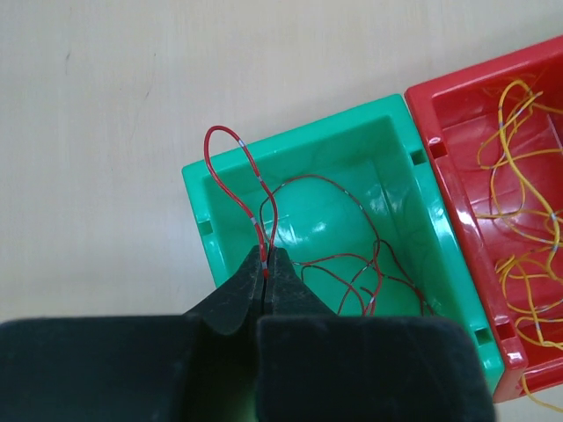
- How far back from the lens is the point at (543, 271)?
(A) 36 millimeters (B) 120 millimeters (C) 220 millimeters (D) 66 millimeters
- C
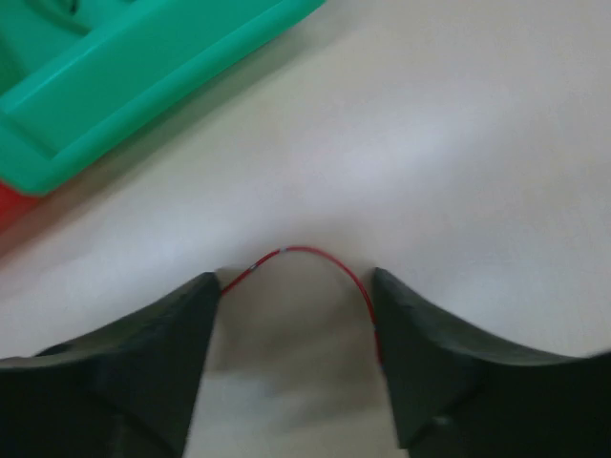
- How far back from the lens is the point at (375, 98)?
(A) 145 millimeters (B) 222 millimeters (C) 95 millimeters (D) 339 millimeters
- A
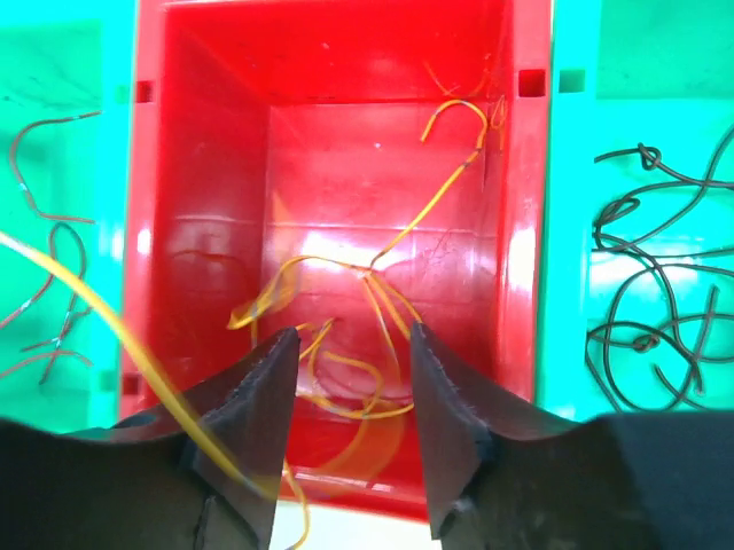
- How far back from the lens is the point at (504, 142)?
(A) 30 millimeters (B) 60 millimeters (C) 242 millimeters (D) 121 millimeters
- D
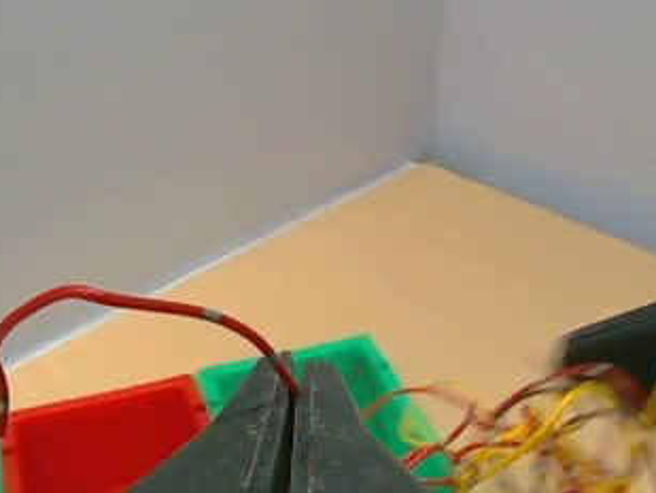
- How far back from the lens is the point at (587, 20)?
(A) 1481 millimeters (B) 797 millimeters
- B
